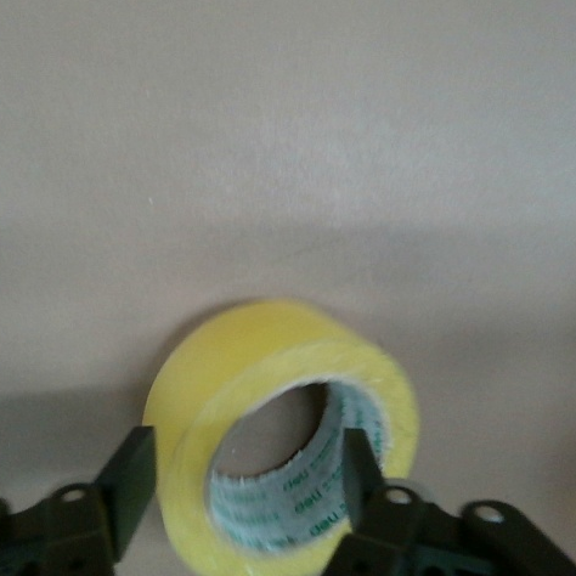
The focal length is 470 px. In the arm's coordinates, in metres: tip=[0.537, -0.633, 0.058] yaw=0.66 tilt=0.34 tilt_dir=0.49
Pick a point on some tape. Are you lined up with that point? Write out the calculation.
Tape: at (277, 521)
Going straight down, the gripper lands at: (211, 403)
Error right in the picture ~ 0.024 m
Error up in the picture ~ -0.051 m
Picture right, in the arm's axes = (cos(yaw), sin(yaw)) = (cos(0.66), sin(0.66)) = (0.790, 0.613)
Picture up, in the arm's axes = (-sin(yaw), cos(yaw)) = (-0.613, 0.790)
Move = error right * picture right + error up * picture up = 0.024 * (0.790, 0.613) + (-0.051) * (-0.613, 0.790) = (0.050, -0.026) m
New position = tip + move = (0.537, -0.633) + (0.050, -0.026) = (0.587, -0.659) m
Distance to move = sqrt(0.050**2 + (-0.026)**2) = 0.056 m
Lined up (within 0.02 m)? 0.056 >= 0.02, so no
